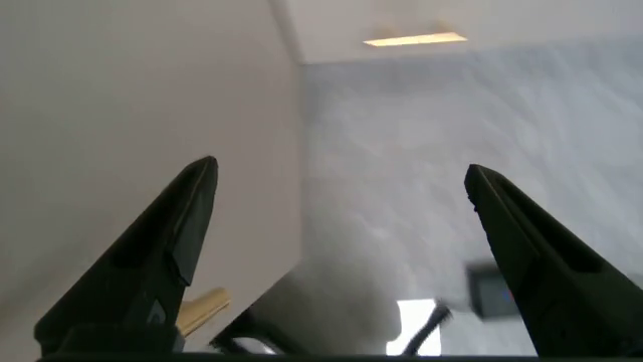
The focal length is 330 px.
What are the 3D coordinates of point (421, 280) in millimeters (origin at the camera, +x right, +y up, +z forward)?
(216, -213, 699)

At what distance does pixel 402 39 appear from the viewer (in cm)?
59.8

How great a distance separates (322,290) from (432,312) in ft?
0.79

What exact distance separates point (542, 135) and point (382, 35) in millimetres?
449

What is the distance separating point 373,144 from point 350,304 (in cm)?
35.7

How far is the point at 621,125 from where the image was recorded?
733 millimetres

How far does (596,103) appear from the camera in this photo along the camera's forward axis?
74.1 cm

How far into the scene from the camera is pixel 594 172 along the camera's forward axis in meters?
0.72

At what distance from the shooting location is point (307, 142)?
29.66 inches

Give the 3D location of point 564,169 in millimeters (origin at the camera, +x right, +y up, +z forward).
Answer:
(546, 24, 730)

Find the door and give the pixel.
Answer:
(120, 120)

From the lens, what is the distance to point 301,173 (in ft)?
2.44

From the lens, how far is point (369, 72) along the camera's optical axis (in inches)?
30.25

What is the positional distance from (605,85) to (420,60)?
1.374 feet

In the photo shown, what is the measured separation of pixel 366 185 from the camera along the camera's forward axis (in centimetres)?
73.9
